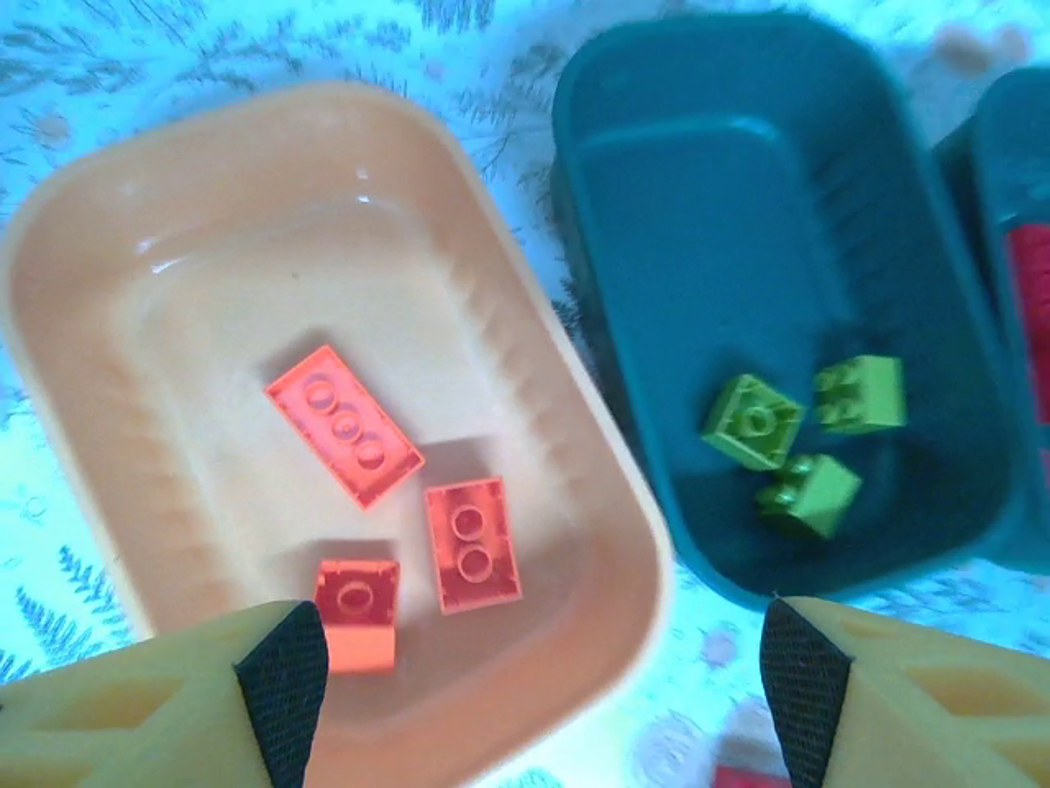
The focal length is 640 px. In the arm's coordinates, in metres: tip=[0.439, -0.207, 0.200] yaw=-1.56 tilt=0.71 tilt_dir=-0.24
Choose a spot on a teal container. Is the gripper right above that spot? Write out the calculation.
Teal container: pixel (706, 247)
Spot straight below the gripper: (455, 577)
Error right in the picture ≈ 0.125 m
Error up in the picture ≈ 0.156 m
Picture right, in the arm's axes = (cos(yaw), sin(yaw)) = (cos(-1.56), sin(-1.56)) = (0.011, -1.000)
Picture up, in the arm's axes = (-sin(yaw), cos(yaw)) = (1.000, 0.011)
Move = error right × picture right + error up × picture up = 0.125 × (0.011, -1.000) + 0.156 × (1.000, 0.011) = (0.157, -0.123) m
New position = tip + move = (0.439, -0.207) + (0.157, -0.123) = (0.596, -0.330) m
Distance to move = √(0.157² + (-0.123)²) = 0.199 m
Lined up (within 0.02 m)? 0.199 ≥ 0.02, so no
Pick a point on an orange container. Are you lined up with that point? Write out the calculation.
Orange container: pixel (199, 296)
Spot straight below the gripper: (455, 577)
Error right in the picture ≈ -0.108 m
Error up in the picture ≈ 0.116 m
Picture right, in the arm's axes = (cos(yaw), sin(yaw)) = (cos(-1.56), sin(-1.56)) = (0.011, -1.000)
Picture up, in the arm's axes = (-sin(yaw), cos(yaw)) = (1.000, 0.011)
Move = error right × picture right + error up × picture up = -0.108 × (0.011, -1.000) + 0.116 × (1.000, 0.011) = (0.115, 0.109) m
New position = tip + move = (0.439, -0.207) + (0.115, 0.109) = (0.554, -0.098) m
Distance to move = √(0.115² + 0.109²) = 0.158 m
Lined up (within 0.02 m)? 0.158 ≥ 0.02, so no
